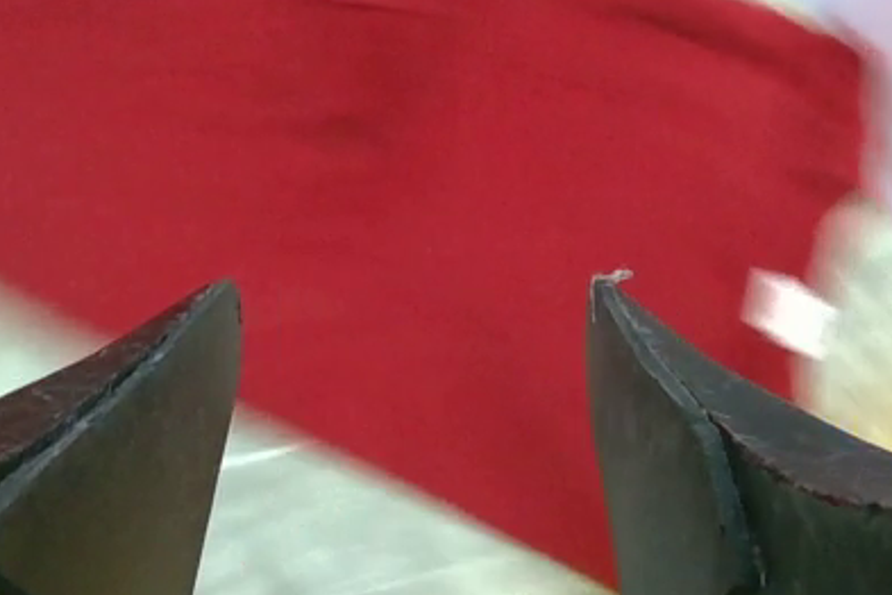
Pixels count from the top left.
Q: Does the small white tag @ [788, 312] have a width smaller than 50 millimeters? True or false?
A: True
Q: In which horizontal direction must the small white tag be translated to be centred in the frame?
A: left
